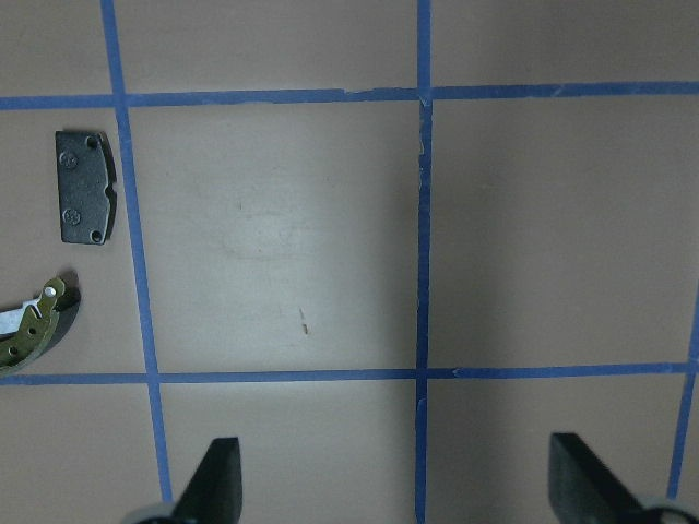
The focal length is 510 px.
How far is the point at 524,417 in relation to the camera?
46.5 cm

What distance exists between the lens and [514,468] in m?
0.479

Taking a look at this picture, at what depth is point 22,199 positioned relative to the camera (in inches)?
16.45

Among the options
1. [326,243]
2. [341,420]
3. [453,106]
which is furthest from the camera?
[341,420]

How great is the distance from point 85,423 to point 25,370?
71mm

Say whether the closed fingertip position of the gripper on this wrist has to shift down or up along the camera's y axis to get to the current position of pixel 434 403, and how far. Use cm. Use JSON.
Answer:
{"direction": "down", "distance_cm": 7.0}

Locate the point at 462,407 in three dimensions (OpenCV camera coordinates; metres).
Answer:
(0.101, 0.131, 0.463)

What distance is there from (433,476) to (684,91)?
0.394 m

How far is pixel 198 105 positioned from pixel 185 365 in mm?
224

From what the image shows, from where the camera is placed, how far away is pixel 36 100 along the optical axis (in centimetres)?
39.9

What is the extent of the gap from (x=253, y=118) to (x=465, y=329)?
0.825 ft

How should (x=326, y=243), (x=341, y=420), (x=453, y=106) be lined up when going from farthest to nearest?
1. (x=341, y=420)
2. (x=326, y=243)
3. (x=453, y=106)

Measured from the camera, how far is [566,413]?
464 millimetres

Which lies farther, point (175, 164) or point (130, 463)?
point (130, 463)

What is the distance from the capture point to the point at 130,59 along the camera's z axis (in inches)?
15.42

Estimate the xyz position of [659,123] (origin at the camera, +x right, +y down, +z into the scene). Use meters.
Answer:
(0.244, -0.112, 0.403)

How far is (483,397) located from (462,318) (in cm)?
8.0

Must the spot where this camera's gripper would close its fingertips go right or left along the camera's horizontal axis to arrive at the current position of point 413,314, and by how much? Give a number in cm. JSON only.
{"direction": "right", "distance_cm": 4.1}

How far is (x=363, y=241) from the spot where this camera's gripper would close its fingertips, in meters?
0.277

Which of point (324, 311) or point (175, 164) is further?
point (324, 311)

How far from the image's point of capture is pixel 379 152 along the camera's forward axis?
0.408m

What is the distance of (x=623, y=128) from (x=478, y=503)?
0.363m

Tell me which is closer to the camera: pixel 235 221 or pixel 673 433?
pixel 235 221

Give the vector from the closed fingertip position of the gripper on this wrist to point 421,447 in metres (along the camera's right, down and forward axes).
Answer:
(0.052, 0.114, 0.313)

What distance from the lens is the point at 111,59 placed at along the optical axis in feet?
1.285

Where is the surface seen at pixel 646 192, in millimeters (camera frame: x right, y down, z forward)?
(241, -59, 416)

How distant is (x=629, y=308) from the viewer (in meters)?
0.440
